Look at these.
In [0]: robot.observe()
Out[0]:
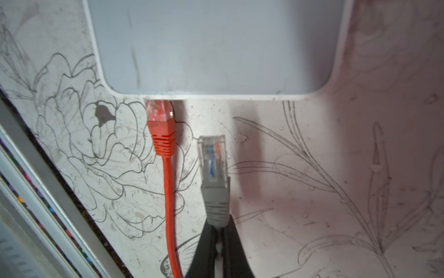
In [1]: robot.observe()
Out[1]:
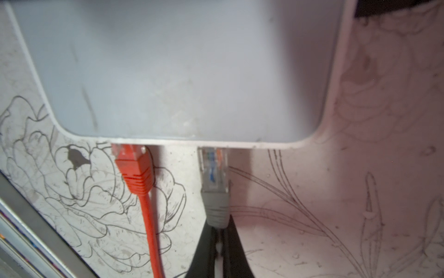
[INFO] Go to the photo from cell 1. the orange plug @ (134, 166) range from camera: 7.9 cm
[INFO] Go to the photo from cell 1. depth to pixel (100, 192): 10.6 cm
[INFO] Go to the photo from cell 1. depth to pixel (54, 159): 10.3 cm
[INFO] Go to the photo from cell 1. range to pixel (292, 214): 8.8 cm
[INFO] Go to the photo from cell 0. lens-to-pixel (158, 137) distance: 9.1 cm
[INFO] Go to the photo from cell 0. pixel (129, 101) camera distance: 10.1 cm
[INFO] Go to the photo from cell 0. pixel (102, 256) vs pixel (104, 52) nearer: pixel (104, 52)
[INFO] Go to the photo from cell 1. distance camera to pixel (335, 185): 7.8 cm
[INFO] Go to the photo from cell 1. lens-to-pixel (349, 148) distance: 7.1 cm
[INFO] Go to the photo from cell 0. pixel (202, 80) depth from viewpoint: 6.7 cm
